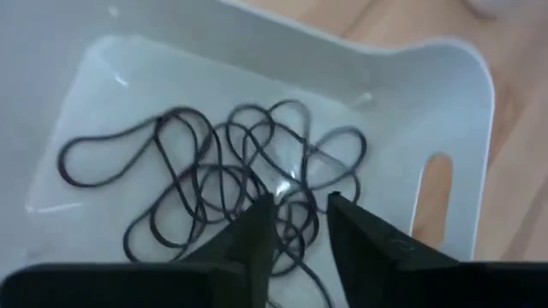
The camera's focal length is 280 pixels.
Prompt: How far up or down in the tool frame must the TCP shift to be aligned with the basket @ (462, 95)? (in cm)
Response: 4.0 cm up.

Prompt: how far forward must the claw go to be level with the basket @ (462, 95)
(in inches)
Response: 0.8 in.

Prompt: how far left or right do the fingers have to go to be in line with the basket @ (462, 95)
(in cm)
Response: 6.8 cm to the right.

